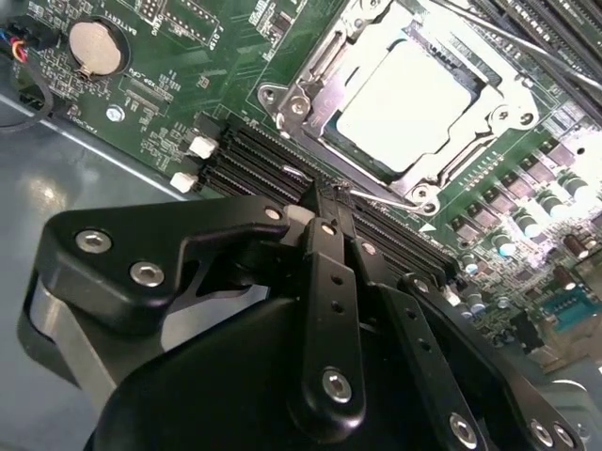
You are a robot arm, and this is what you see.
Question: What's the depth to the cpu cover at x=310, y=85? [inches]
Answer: 5.8 inches.

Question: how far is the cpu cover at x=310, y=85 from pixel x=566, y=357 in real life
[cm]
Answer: 20.0 centimeters.

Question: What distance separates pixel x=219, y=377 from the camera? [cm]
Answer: 6.2 centimeters.

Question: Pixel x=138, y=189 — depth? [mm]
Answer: 170 millimeters.

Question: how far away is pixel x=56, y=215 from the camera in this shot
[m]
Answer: 0.072 meters.

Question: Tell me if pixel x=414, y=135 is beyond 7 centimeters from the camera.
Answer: Yes.

